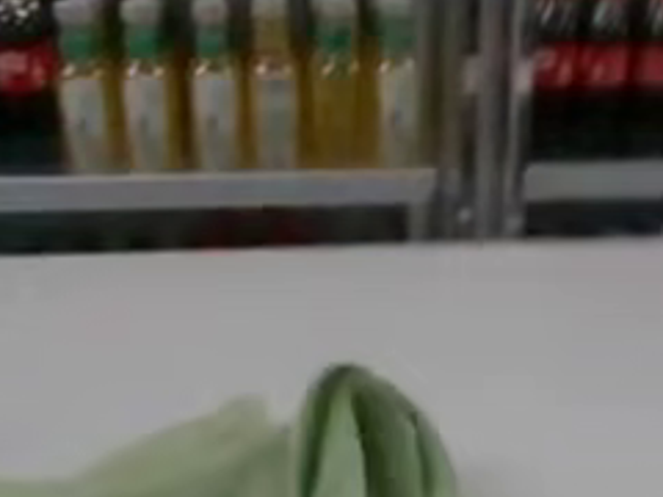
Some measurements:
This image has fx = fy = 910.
which is deeper the spot at (515, 346) or the bottles at (200, 81)
Return JSON.
Answer:
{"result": "bottles at (200, 81)"}
Tell which is farther away: the spot at (34, 139) or the spot at (385, 211). Return JSON.
Answer:
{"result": "spot at (385, 211)"}
Has the spot at (92, 437) got more than 20 centimeters of space between it and the camera? Return JSON.
Answer:
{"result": true}
How much distance separates the camera from the spot at (247, 175) (centimetres)? Return JSON.
Answer:
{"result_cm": 108.5}
How far is the spot at (56, 305) from me, looking through this camera (centimetres)? Return JSON.
Answer:
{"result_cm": 49.0}
